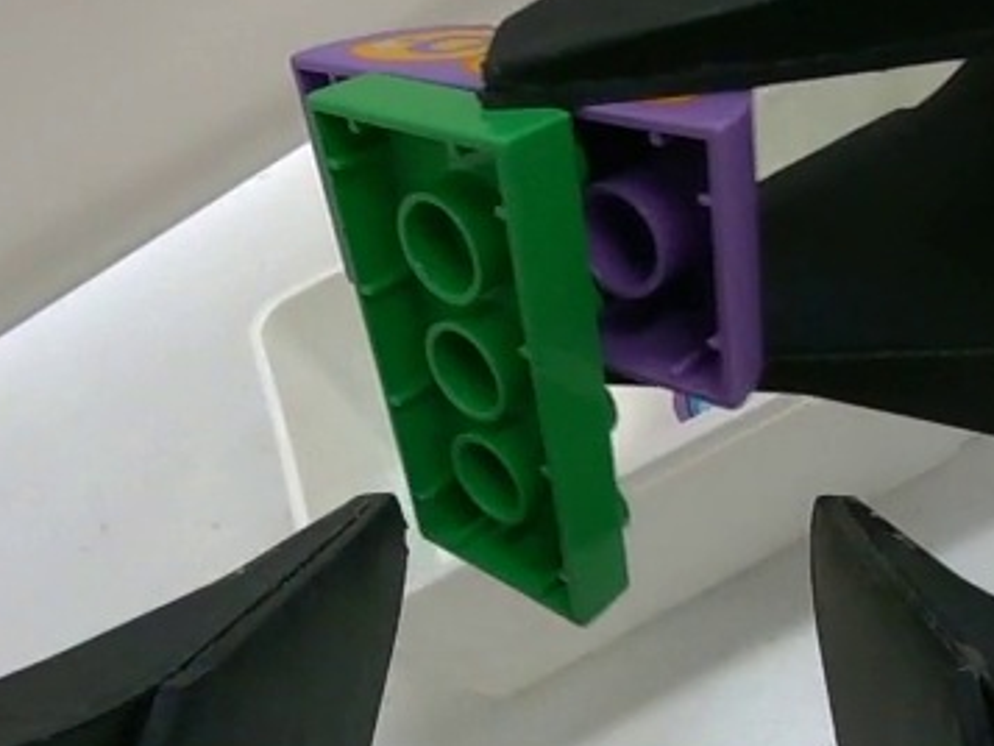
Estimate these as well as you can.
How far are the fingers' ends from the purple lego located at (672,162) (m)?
Around 0.055 m to the purple lego located at (672,162).
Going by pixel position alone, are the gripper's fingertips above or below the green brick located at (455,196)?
In the photo, the gripper's fingertips are below the green brick located at (455,196).
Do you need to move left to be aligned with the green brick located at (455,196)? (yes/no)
Yes.
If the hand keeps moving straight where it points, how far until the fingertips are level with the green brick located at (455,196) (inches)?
The green brick located at (455,196) is 0.3 in ahead.
